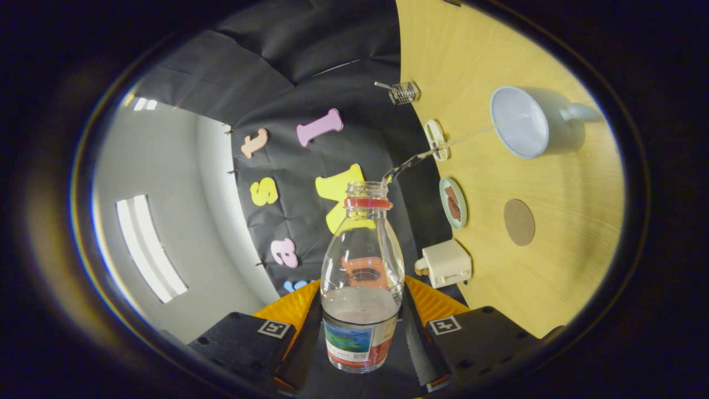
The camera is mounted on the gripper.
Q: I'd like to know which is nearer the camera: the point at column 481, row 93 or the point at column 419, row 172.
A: The point at column 481, row 93.
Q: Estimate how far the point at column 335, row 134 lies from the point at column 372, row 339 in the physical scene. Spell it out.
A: Ninety-five centimetres.
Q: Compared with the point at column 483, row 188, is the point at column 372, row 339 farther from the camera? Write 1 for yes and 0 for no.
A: 0
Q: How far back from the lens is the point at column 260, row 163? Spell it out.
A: One hundred six centimetres.
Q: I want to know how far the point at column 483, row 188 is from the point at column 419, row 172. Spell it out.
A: Forty-five centimetres.
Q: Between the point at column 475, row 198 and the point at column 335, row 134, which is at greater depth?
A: The point at column 335, row 134.
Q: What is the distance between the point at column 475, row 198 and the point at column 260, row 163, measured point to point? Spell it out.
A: One hundred twenty centimetres.
